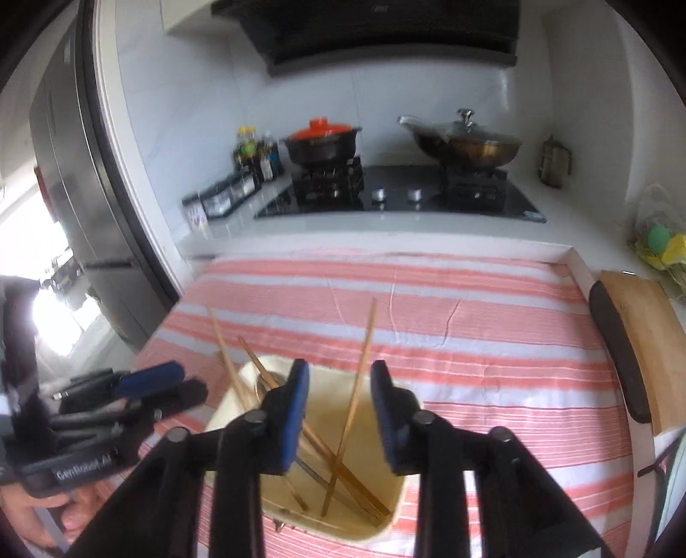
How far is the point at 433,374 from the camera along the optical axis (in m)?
0.317

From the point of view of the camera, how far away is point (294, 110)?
2.769 feet

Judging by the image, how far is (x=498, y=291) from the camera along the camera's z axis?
401 millimetres

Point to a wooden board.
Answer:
(639,339)

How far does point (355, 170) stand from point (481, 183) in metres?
0.373

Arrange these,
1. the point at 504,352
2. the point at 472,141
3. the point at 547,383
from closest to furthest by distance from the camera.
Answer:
the point at 547,383 < the point at 504,352 < the point at 472,141

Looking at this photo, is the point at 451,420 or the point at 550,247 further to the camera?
the point at 550,247

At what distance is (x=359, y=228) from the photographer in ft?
1.734

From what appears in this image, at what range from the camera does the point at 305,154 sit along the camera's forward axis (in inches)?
26.13

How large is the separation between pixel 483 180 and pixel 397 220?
293mm

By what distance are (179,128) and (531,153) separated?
124.0 centimetres

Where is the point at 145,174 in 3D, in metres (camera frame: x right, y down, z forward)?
(-0.517, -0.327, 0.512)

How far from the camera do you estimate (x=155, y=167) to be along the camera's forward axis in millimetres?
543

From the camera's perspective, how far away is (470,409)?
10.49 inches

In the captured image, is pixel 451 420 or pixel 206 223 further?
pixel 206 223

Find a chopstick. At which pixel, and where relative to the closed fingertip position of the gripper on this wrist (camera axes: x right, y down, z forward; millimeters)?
[358, 386], offset (16, 39, 81)

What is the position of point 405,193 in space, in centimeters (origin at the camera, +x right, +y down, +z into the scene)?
(17.4, -26.6, 63.1)

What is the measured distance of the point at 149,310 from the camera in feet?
2.909

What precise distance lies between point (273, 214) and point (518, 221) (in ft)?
1.985
